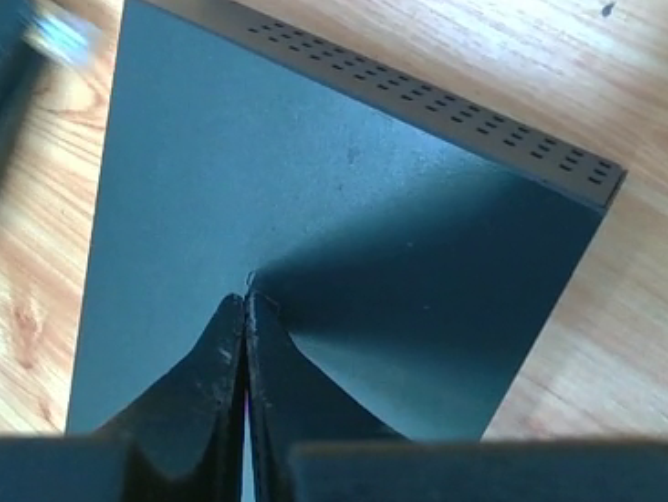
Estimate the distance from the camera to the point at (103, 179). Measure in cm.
15.6 cm or so.

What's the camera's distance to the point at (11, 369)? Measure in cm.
It's 25.1 cm away.

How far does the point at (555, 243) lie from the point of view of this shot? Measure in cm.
About 11.4 cm from the camera.

